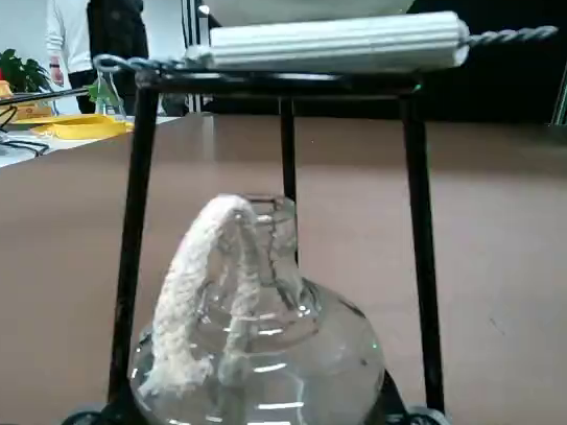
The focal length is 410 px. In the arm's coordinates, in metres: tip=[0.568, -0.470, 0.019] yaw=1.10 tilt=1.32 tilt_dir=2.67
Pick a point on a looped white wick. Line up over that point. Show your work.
Looped white wick: pixel (176, 371)
Where the gripper would land: (265, 372)
Error right in the picture ≈ -0.019 m
Error up in the picture ≈ -0.044 m
Picture right, in the arm's axes = (cos(yaw), sin(yaw)) = (cos(1.10), sin(1.10)) = (0.454, 0.891)
Picture up, in the arm's axes = (-sin(yaw), cos(yaw)) = (-0.891, 0.454)
Move = error right × picture right + error up × picture up = -0.019 × (0.454, 0.891) + (-0.044) × (-0.891, 0.454) = (0.031, -0.037) m
New position = tip + move = (0.568, -0.470) + (0.031, -0.037) = (0.599, -0.507) m
Length of the move = √(0.031² + (-0.037)²) = 0.048 m
Lined up before moving (within 0.02 m)? 0.048 ≥ 0.02, so no
